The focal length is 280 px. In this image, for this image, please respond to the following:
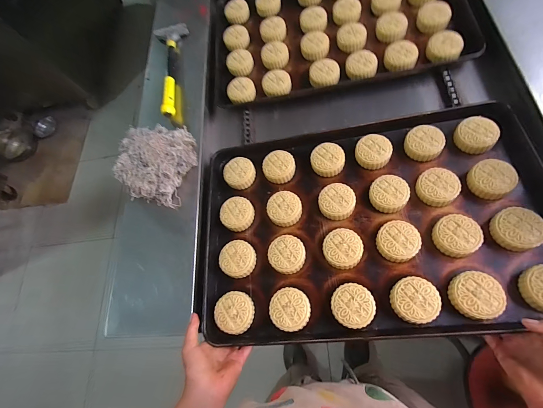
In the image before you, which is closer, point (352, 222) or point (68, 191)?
point (352, 222)

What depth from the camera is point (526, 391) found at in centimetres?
34.1

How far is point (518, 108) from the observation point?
0.54 meters

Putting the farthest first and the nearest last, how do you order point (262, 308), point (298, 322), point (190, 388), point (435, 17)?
point (435, 17)
point (262, 308)
point (298, 322)
point (190, 388)

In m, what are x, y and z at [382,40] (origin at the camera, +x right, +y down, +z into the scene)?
(0.265, -0.389, 0.661)

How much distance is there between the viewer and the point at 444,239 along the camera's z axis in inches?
17.74

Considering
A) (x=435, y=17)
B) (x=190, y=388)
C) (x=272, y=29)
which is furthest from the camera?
(x=272, y=29)

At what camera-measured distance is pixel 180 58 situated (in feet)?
2.48

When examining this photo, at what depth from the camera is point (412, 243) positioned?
455 mm

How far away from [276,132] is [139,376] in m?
1.63

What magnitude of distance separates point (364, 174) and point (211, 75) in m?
0.47

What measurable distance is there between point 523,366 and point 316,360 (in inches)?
37.61

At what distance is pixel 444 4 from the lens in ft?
2.05

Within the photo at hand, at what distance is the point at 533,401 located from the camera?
0.33 m

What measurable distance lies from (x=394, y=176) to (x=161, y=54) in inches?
28.60

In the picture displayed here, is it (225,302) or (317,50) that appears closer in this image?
(225,302)

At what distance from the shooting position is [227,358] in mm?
443

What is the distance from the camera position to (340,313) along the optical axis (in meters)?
0.44

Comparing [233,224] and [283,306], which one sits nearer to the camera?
[283,306]

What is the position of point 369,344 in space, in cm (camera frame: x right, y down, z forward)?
(42.3, 60.4, 119.1)

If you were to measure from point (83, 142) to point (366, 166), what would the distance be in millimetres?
2232

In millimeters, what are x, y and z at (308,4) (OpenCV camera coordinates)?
(100, -532, 738)

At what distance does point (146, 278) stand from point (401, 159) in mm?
557
